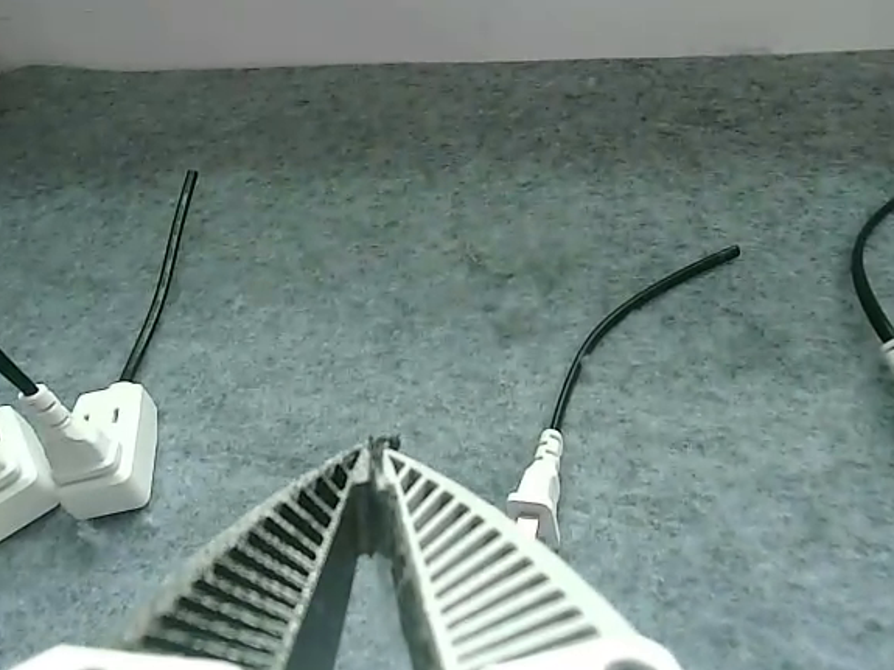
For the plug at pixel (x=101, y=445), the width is 0.040 m.
